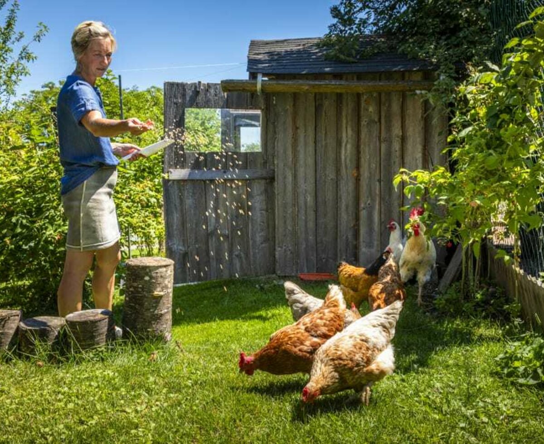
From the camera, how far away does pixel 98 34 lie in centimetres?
364

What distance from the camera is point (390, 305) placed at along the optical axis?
3641 millimetres

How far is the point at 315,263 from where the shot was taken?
6906mm

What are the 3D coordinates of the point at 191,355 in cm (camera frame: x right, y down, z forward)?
(-62, 104, 398)

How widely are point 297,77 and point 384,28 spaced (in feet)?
5.21

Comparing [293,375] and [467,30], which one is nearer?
[293,375]

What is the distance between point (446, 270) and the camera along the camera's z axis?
19.8ft

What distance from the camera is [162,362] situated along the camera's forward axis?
376cm

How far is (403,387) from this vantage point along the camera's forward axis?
331 cm

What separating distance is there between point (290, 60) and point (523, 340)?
4.64 m

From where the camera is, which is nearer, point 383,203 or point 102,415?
point 102,415

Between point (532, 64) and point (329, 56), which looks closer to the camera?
point (532, 64)

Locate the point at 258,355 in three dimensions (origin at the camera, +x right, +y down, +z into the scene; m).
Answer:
(-0.09, 0.90, 3.44)

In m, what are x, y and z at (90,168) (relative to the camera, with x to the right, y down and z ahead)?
(-1.35, -0.40, 3.81)

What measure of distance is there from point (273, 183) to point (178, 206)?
1307 millimetres

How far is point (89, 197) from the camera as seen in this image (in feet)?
12.4

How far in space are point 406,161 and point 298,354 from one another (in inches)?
156

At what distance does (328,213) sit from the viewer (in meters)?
6.88

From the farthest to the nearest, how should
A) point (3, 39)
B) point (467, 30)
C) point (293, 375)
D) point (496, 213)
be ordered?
point (3, 39), point (467, 30), point (496, 213), point (293, 375)

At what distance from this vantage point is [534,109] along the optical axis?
138 inches

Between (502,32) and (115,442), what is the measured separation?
5.45 metres

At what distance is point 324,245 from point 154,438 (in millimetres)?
4422

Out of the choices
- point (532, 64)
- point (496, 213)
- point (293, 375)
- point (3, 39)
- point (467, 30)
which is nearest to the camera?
point (532, 64)
